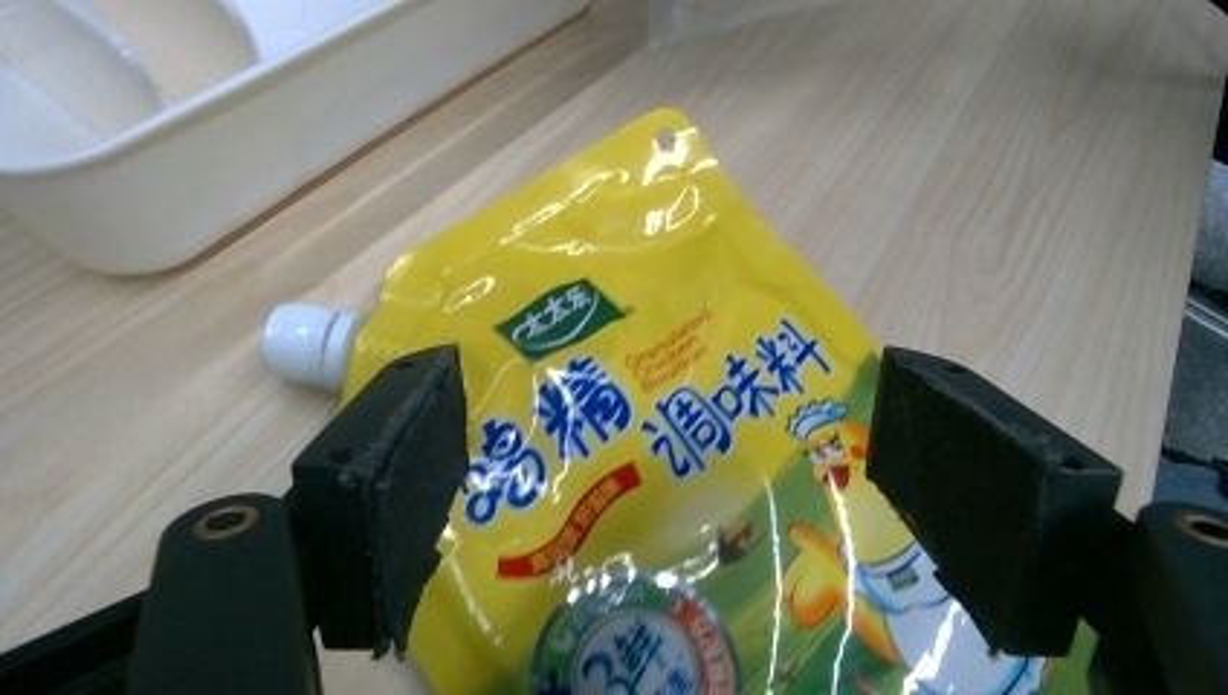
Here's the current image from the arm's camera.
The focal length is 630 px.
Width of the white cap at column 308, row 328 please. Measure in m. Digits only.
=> 0.021
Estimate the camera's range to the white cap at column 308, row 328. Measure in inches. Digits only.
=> 6.0
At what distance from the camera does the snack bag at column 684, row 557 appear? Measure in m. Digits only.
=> 0.141
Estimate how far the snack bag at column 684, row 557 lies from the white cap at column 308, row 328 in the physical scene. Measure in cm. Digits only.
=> 10.5
